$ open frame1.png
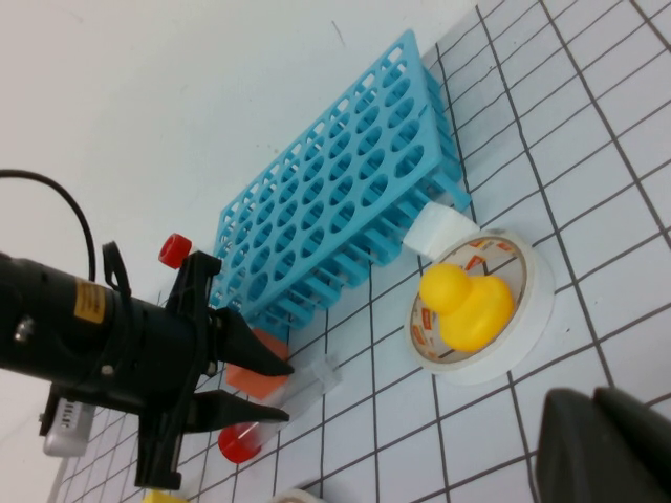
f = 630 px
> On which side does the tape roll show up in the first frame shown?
right
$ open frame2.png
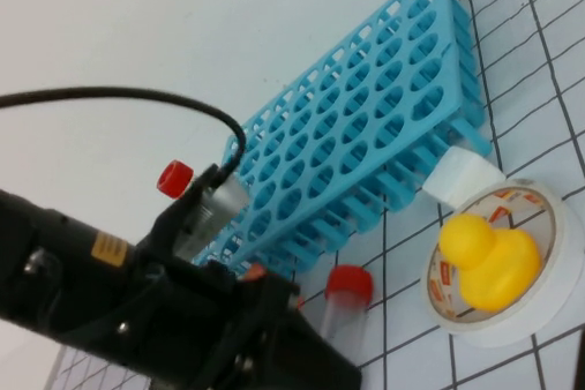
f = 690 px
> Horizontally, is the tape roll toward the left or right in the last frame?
right
